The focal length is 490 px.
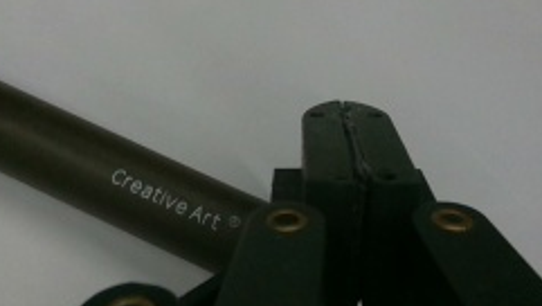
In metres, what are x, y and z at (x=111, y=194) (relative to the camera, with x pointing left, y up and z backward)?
(0.034, -0.009, -0.107)

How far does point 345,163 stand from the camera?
0.081 m

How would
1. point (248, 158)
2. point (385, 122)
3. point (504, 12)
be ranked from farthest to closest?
point (504, 12)
point (248, 158)
point (385, 122)

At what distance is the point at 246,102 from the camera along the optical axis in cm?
13.9

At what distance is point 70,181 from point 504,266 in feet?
0.284

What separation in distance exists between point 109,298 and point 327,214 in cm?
3.3

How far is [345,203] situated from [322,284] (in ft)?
0.056

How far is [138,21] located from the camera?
146mm

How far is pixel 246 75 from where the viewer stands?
5.62 inches

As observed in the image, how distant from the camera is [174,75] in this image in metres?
0.140

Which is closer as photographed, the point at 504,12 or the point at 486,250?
the point at 486,250

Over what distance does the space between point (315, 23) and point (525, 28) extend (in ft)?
0.253

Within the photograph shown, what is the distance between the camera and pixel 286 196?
0.268 ft

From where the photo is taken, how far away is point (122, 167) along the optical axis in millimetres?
108

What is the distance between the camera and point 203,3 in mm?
151

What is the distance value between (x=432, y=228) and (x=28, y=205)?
9.5 cm

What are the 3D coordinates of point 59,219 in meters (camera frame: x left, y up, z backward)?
(0.050, -0.015, -0.120)

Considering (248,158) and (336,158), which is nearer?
(336,158)

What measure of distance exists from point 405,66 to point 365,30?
18mm

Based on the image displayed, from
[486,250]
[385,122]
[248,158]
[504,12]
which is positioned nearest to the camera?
[486,250]

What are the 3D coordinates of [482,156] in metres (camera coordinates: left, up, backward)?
(-0.063, -0.001, -0.142)

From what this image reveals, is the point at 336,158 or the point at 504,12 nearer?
the point at 336,158

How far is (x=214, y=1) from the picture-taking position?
0.499 feet
